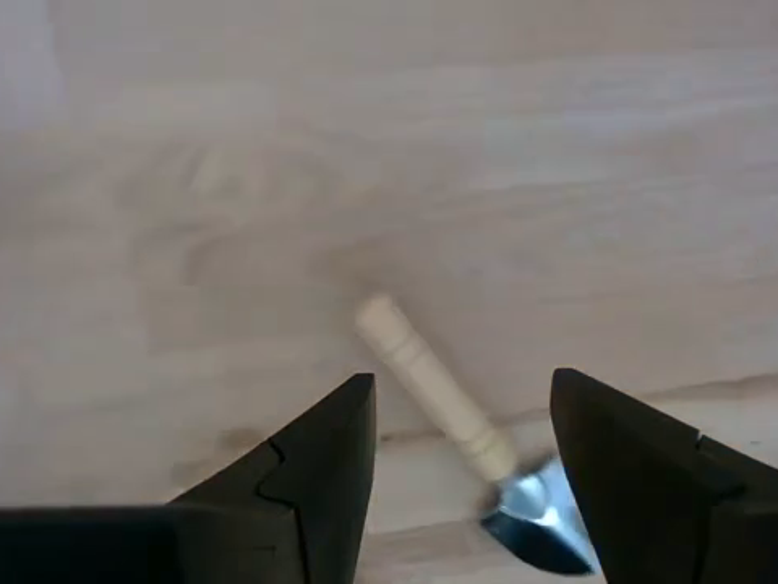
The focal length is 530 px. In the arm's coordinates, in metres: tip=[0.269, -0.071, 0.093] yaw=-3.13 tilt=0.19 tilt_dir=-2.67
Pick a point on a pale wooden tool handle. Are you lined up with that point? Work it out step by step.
Pale wooden tool handle: at (386, 331)
Going straight down, the gripper lands at: (391, 275)
Gap right in the image: about -0.003 m
Gap up in the image: about -0.023 m
Image right, in the arm's axes = (cos(yaw), sin(yaw)) = (cos(-3.13), sin(-3.13)) = (-1.000, -0.012)
Image up, in the arm's axes = (-sin(yaw), cos(yaw)) = (0.012, -1.000)
Move = gap right * image right + gap up * image up = -0.003 * (-1.000, -0.012) + (-0.023) * (0.012, -1.000) = (0.003, 0.023) m
Goal = tip + move = (0.269, -0.071) + (0.003, 0.023) = (0.272, -0.048) m
Length of the move = sqrt(0.003^2 + 0.023^2) = 0.023 m
Lined up (within 0.02 m)? 0.023 >= 0.02, so no
